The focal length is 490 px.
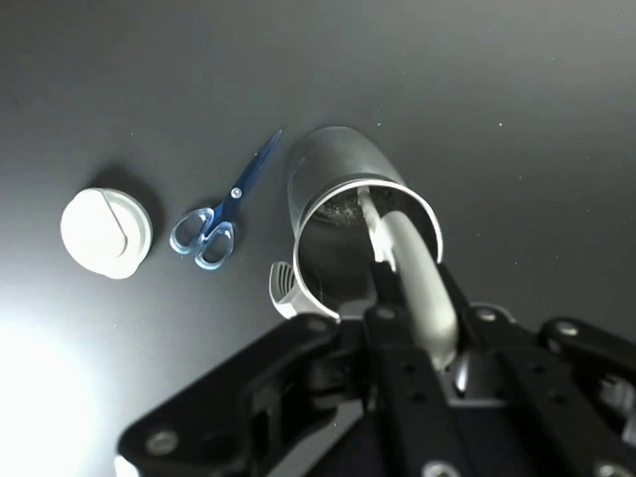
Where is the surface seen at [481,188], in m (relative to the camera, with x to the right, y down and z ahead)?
(0.170, -0.052, 0.504)

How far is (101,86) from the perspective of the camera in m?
0.455

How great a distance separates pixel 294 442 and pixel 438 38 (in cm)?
43.0

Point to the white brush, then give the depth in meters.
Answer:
[409,248], 0.160 meters

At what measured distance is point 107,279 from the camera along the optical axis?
20.35 inches

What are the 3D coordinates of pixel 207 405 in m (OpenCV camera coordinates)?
(-0.021, 0.032, 0.092)

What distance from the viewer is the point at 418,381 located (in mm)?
93

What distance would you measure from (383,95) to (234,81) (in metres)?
0.142

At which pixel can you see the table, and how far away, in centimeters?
[591,218], 52.1 centimeters

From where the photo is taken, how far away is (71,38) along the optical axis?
440mm

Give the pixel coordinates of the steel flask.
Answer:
(338,156)

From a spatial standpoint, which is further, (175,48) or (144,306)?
(144,306)

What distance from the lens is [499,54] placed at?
0.463m

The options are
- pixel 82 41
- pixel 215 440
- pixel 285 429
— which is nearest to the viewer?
pixel 215 440

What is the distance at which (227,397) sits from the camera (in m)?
0.094

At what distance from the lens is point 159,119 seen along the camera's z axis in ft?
1.531

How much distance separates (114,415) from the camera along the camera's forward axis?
1.876 feet

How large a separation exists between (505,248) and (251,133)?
0.974 feet

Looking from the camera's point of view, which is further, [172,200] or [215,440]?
[172,200]

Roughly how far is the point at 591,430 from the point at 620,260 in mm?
547
